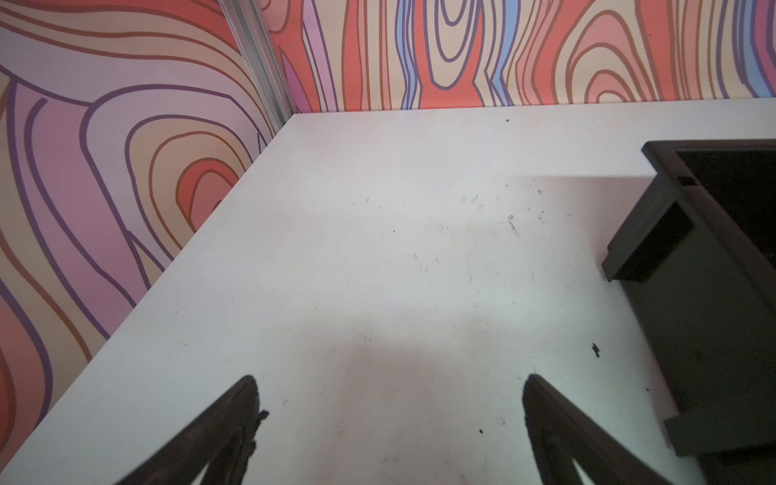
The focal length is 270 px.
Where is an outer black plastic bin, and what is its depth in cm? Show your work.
Pixel: (691, 258)
Opposite edges: (689, 140), (689, 454)
Span in the image = 454 - 140 = 314 px
True span ~ 14.8 cm
Distance = focal length * true span / span in the image = 270 * 14.8 / 314 = 12.7 cm
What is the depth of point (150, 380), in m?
0.19
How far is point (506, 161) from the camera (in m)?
0.29
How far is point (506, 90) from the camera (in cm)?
38.6
